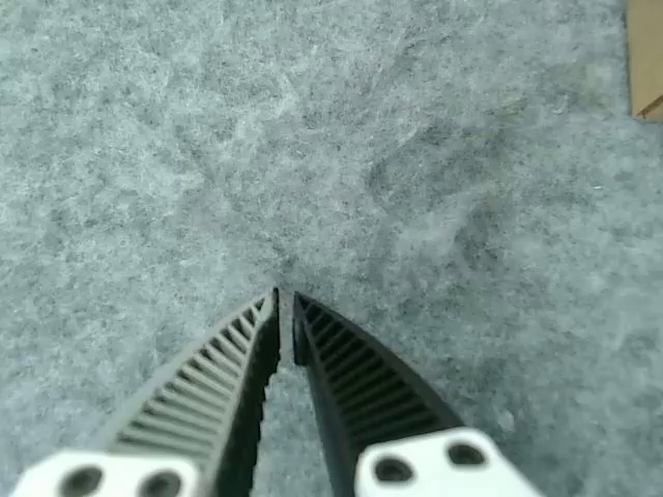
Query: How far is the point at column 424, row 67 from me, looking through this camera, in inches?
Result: Approx. 6.2 inches.
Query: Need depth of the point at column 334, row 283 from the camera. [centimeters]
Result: Approx. 14.3 centimeters.
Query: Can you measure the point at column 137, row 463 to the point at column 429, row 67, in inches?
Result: Approx. 5.6 inches.
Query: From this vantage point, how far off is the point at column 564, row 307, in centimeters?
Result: Approx. 14.1 centimeters.
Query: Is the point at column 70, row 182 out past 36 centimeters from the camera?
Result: No.
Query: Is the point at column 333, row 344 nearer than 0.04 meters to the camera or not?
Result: No.
